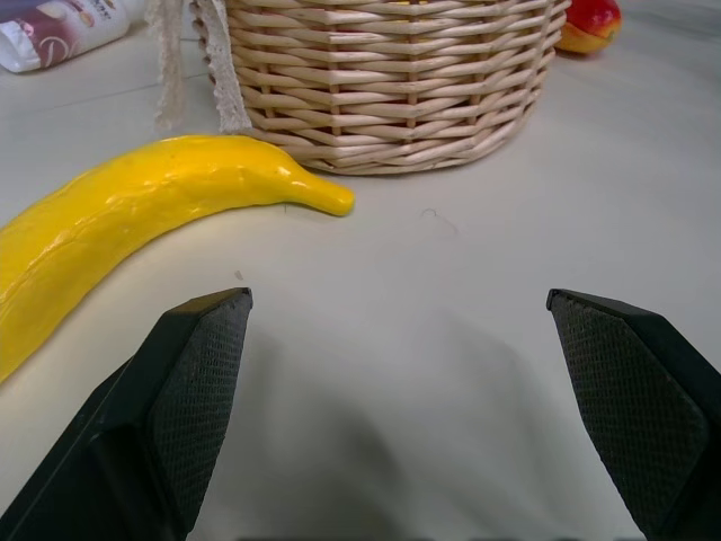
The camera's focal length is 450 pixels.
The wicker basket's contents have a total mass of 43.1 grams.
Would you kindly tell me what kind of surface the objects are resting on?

They are resting on a smooth, pale white or light grey surface.

From where this photo was taken, how far away is the spot at (190, 253) (inches)?

6.7

How far is the spot at (552, 309) from where the picture was taken (inches)?

4.0

Find which of the spot at (291, 514) and the spot at (471, 105) lies farther from the camera.

spot at (471, 105)

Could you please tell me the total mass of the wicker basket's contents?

The total mass of the wicker basket's contents is 43.1 grams.

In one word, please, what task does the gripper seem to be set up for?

Grasping

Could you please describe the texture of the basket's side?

The basket's side has a woven wicker texture.

Depth of the spot at (445, 204) minus depth of the banana at (147, 215) (inches)?

1.4

